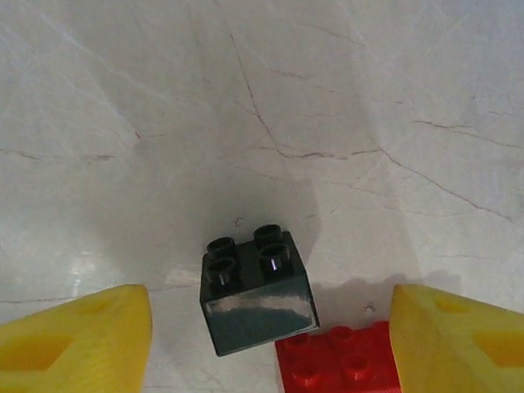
Query: In a mirrored, selfie-style preview of this shot, which way from the red brick at (345, 366) is the black cube at (256, 289): left or right? Answer in JSON.
Result: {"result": "right"}
Query: To touch the red brick at (345, 366) and then the black cube at (256, 289), should the gripper travel to the left or right? Answer in JSON.
Result: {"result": "left"}
